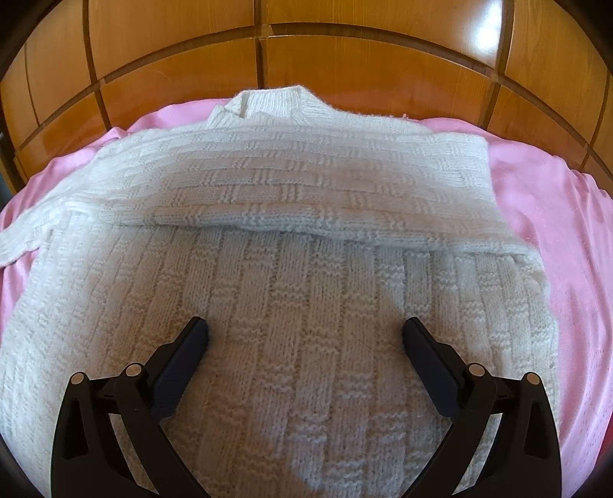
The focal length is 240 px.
Along the camera's viewing axis, the white sweater located at column 287, row 307 is 0.10 m out.
As for point column 160, row 259 and point column 256, row 338, the farther away is point column 160, row 259.
The depth offset of point column 211, row 74 relative to point column 308, row 321 is 0.17 m.
In the comparison between point column 188, row 302 and point column 278, row 444, the closer to the camera is point column 278, row 444.
The 3D distance between the white sweater located at column 287, row 307 and point column 188, row 302 comes to 0.05 m.
From the lens, point column 456, row 318 is about 0.10 m away.
